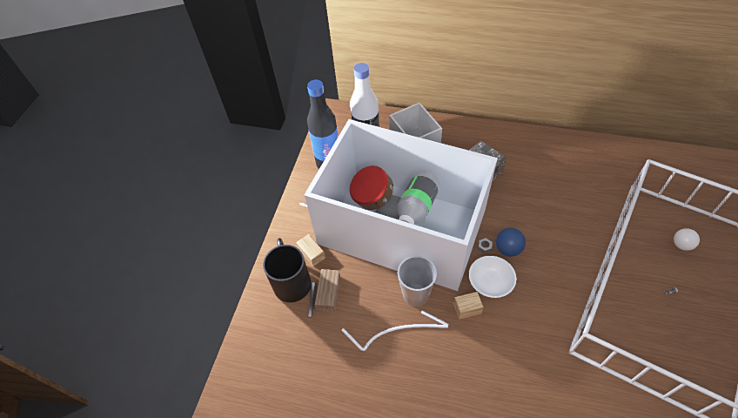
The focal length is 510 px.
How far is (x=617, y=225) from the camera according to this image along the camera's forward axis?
1029 millimetres

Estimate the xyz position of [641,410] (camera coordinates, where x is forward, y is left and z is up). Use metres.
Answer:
(0.832, -0.448, -0.331)

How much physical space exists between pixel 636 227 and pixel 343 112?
708 millimetres

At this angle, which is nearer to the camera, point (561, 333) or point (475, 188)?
point (561, 333)

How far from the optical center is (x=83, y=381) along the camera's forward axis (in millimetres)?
1817

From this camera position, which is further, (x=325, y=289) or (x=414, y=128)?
(x=414, y=128)

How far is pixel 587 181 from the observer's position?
1104mm

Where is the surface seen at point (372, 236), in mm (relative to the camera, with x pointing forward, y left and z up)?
(931, -7, -50)

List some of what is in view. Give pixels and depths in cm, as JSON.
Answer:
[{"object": "bowl", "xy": [492, 276], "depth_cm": 98.1}, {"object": "bottle", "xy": [418, 198], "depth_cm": 95.6}, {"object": "ball", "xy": [511, 242], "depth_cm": 96.7}]

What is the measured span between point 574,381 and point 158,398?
1.459 m

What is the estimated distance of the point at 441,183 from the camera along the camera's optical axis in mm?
1045

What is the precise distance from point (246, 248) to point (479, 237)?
4.263ft

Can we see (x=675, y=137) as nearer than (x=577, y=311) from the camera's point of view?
No

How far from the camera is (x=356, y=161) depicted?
3.609 ft

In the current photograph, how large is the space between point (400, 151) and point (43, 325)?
171.1cm

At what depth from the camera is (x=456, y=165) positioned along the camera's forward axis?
3.223 ft

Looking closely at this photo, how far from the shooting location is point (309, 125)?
3.448 ft

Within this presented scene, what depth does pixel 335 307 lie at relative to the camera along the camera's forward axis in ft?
3.151
